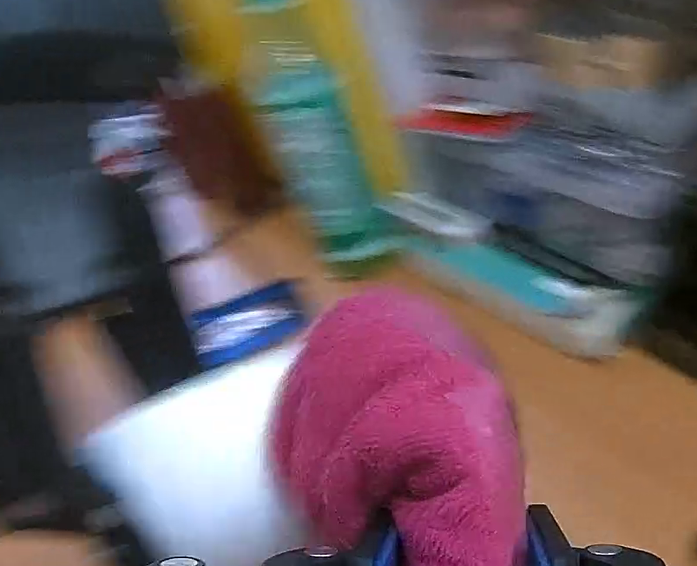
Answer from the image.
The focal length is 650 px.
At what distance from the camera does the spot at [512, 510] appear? ~10.2cm
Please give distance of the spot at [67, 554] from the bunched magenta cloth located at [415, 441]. ~26.7cm
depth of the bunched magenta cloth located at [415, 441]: ~10.8cm
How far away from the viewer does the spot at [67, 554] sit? ~29.2cm
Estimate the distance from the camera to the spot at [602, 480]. ~22.5cm
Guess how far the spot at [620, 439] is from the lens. ~23.6cm
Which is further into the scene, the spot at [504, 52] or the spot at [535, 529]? The spot at [504, 52]
